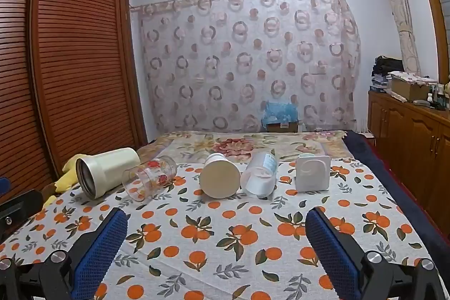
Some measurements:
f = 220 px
In standard image coordinates, is the x value of the translucent plastic cup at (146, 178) less than half the image width?
Answer:
yes
Suppose the arm on whichever side of the frame is closer handles the translucent plastic cup. Is that the left-side arm?
Answer:
yes
